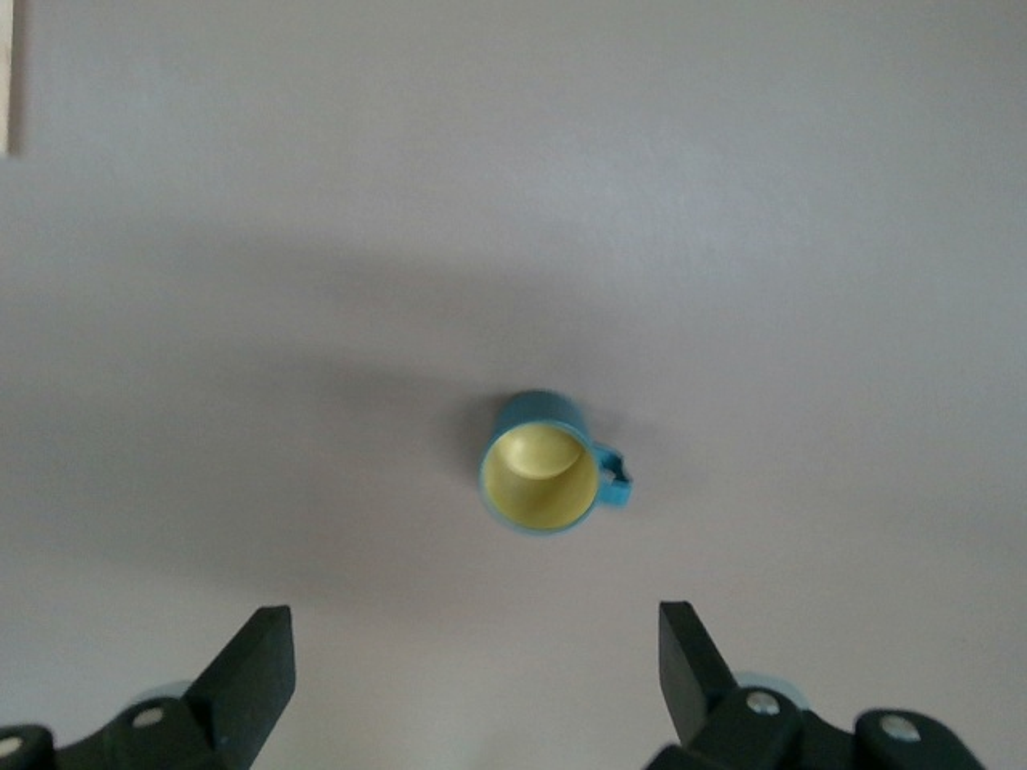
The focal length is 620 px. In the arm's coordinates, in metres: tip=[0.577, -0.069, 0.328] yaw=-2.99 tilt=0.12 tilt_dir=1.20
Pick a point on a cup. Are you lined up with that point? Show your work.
Cup: at (543, 477)
Where the gripper would land: (524, 372)
Error right in the picture ≈ 0.015 m
Error up in the picture ≈ -0.086 m
Picture right, in the arm's axes = (cos(yaw), sin(yaw)) = (cos(-2.99), sin(-2.99)) = (-0.989, -0.151)
Picture up, in the arm's axes = (-sin(yaw), cos(yaw)) = (0.151, -0.989)
Move = error right * picture right + error up * picture up = 0.015 * (-0.989, -0.151) + (-0.086) * (0.151, -0.989) = (-0.028, 0.083) m
Target = tip + move = (0.577, -0.069) + (-0.028, 0.083) = (0.549, 0.014) m
Length of the move = sqrt((-0.028)^2 + 0.083^2) = 0.088 m
Lined up (within 0.02 m)? 0.088 >= 0.02, so no
